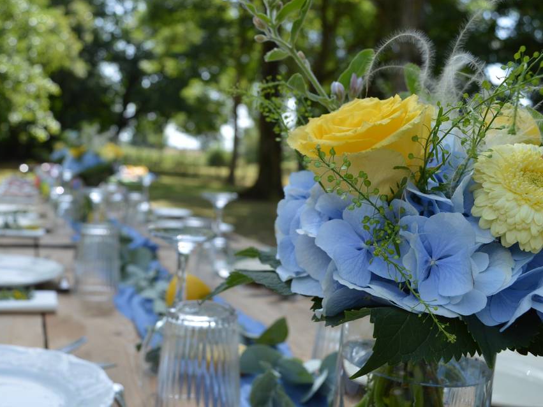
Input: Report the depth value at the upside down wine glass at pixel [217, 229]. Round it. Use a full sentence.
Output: From the viewpoint of this photo, the upside down wine glass at pixel [217, 229] is 203 cm away.
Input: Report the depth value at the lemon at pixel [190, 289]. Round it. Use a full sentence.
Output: From the viewpoint of this photo, the lemon at pixel [190, 289] is 139 cm away.
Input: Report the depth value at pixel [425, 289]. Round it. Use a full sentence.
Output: From the viewpoint of this photo, pixel [425, 289] is 101 cm away.
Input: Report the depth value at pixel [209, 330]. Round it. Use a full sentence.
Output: From the viewpoint of this photo, pixel [209, 330] is 117 cm away.
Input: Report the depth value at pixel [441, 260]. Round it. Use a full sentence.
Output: From the viewpoint of this photo, pixel [441, 260] is 102 cm away.
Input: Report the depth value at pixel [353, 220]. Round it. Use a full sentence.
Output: From the viewpoint of this photo, pixel [353, 220] is 104 cm away.
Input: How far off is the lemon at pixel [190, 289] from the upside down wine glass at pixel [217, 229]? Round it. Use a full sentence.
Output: The segment joining the upside down wine glass at pixel [217, 229] and the lemon at pixel [190, 289] has a length of 64 cm.
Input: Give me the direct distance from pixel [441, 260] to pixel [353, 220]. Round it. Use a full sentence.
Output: The segment joining pixel [441, 260] and pixel [353, 220] has a length of 10 cm.
